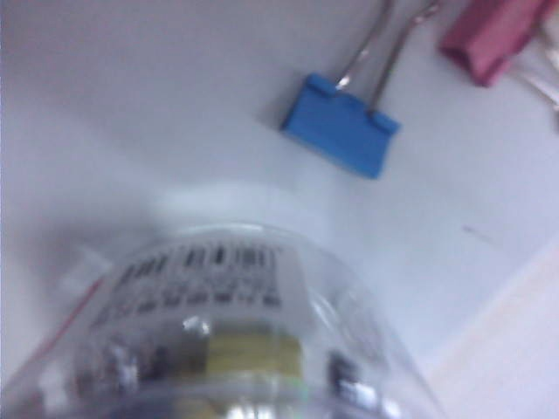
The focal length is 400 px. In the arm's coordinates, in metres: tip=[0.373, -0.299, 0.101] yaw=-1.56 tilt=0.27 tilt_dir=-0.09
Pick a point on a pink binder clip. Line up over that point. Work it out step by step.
Pink binder clip: pixel (492, 30)
Going straight down, the gripper lands at: (253, 319)
Error right in the image ≈ 0.055 m
Error up in the image ≈ 0.078 m
Image right, in the arm's axes = (cos(yaw), sin(yaw)) = (cos(-1.56), sin(-1.56)) = (0.011, -1.000)
Image up, in the arm's axes = (-sin(yaw), cos(yaw)) = (1.000, 0.011)
Move = error right * image right + error up * image up = 0.055 * (0.011, -1.000) + 0.078 * (1.000, 0.011) = (0.079, -0.054) m
New position = tip + move = (0.373, -0.299) + (0.079, -0.054) = (0.452, -0.353) m
Distance to move = sqrt(0.079^2 + (-0.054)^2) = 0.096 m
Lined up before the move (within 0.02 m)? 0.096 >= 0.02, so no
